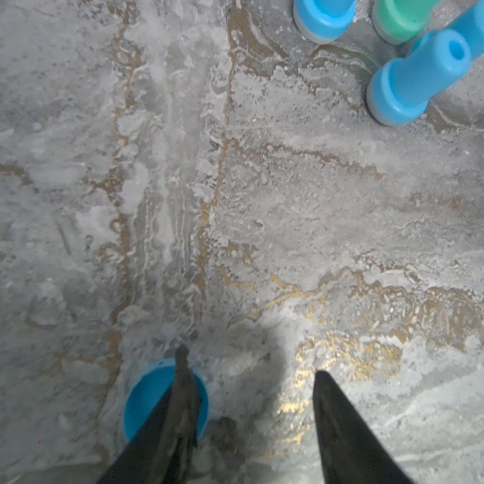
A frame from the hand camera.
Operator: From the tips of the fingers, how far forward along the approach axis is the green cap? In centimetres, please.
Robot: 8.9
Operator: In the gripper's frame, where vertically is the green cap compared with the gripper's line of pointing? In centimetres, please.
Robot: up by 11.2
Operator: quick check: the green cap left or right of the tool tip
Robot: right
